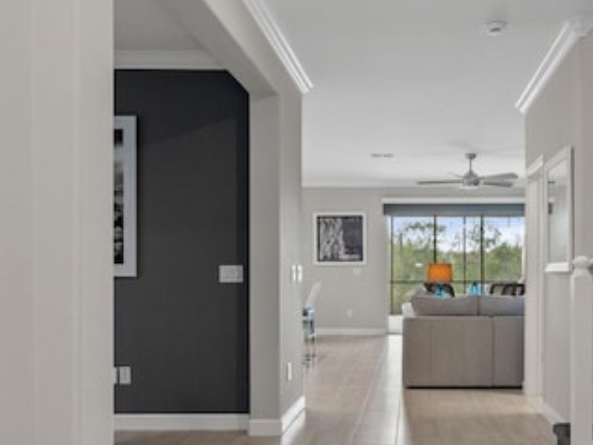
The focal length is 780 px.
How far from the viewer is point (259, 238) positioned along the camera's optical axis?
5.48 metres

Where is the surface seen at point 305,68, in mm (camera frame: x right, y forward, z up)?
(82, 5916, 1146)

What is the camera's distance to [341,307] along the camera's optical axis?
13667 millimetres

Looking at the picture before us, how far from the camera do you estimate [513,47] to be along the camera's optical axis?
5.16 m

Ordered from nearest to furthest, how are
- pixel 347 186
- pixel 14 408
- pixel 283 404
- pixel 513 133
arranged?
pixel 14 408 < pixel 283 404 < pixel 513 133 < pixel 347 186

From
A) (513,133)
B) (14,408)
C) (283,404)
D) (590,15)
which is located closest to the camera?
(14,408)

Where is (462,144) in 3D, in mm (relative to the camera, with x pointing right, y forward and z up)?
(1977, 9117, 927)

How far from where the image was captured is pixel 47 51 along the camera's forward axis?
204 cm

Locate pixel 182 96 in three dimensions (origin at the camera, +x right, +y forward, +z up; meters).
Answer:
(-0.78, 5.70, 0.88)

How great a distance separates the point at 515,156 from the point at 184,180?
5.55 meters

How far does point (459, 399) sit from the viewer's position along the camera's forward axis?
6.68 m

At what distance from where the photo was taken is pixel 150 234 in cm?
571

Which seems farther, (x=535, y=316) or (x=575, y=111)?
(x=535, y=316)

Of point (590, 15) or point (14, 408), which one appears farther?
point (590, 15)

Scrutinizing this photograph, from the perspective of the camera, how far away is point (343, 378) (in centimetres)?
813

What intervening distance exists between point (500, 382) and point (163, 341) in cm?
332

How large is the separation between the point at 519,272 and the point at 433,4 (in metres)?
9.71

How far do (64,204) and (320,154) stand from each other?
8.19 m

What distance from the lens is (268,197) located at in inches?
215

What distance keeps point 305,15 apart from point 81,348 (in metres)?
3.17

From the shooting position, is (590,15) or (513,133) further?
(513,133)

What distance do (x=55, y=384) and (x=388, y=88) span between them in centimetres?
492

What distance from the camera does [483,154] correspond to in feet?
32.1
